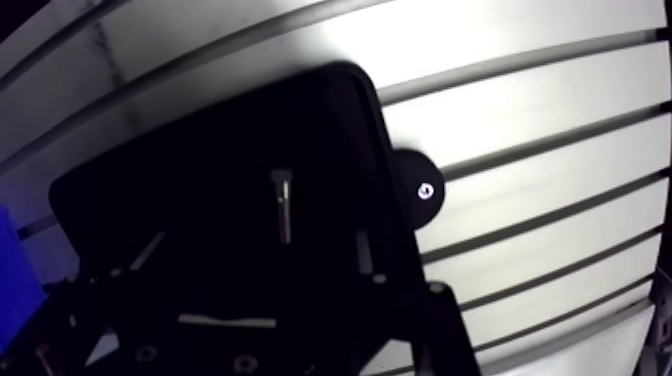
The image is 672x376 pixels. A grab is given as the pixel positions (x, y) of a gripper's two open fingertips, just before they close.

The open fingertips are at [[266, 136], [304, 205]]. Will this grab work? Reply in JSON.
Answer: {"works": false, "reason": "slips"}

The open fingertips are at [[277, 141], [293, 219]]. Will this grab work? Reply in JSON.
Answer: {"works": false, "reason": "slips"}

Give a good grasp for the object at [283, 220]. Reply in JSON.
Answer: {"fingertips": [[233, 184], [337, 192]]}

